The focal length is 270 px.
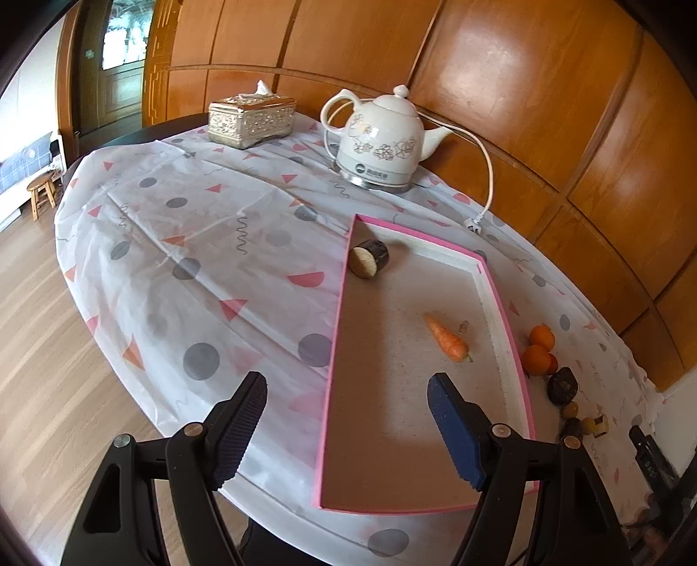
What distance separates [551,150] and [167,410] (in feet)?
2.244

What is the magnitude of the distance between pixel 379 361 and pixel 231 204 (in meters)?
0.272

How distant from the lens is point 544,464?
54 mm

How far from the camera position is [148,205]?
27.4cm

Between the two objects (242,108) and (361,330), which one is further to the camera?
(242,108)

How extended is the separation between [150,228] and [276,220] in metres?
0.161

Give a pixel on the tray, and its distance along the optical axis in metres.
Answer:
(508,331), 0.254 metres

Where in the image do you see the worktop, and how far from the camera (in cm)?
(209, 244), 25.8 cm

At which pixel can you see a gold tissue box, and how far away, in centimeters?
(252, 118), 40.6 centimeters

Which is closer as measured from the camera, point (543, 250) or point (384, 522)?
point (384, 522)

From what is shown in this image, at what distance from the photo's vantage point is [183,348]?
183mm

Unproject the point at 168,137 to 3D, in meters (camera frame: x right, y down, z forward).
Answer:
(-0.417, -0.389, 0.434)

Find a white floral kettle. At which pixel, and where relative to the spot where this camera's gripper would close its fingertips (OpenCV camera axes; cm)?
(382,148), offset (5.9, -28.6, 24.9)

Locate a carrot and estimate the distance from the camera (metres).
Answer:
(448, 338), 0.235 metres

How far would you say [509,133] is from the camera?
371mm

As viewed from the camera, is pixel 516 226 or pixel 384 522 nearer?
pixel 384 522

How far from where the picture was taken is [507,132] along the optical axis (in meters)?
0.372

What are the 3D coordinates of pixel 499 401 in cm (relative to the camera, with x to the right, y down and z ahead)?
(15.4, 9.9, 22.5)

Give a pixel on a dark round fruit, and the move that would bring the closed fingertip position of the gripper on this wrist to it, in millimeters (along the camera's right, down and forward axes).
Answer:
(562, 385), offset (276, 70, 117)

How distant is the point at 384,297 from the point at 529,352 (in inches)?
7.49

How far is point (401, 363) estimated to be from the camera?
226 millimetres

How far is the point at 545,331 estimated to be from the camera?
28.2 cm

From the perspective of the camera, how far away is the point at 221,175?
0.357 meters
